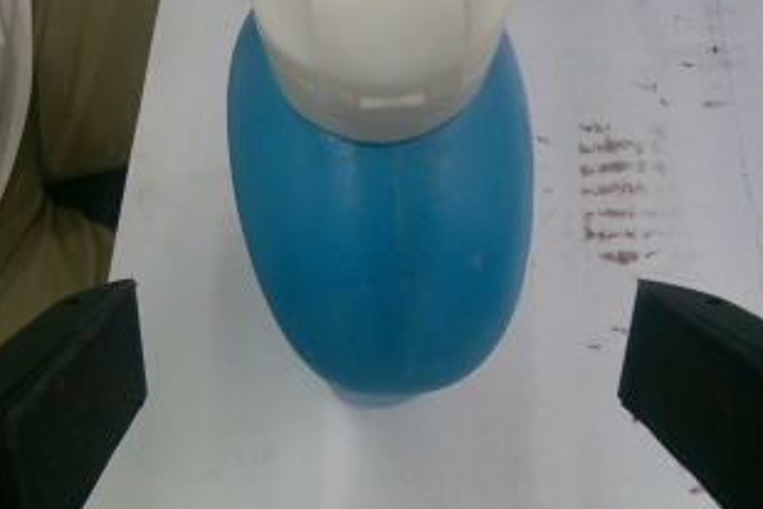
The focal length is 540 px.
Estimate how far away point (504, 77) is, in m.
0.084
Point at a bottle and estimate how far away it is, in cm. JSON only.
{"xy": [383, 161], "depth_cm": 7.7}
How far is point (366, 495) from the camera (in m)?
0.225
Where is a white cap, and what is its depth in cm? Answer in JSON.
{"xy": [379, 40], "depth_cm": 6.2}
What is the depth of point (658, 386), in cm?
8.7
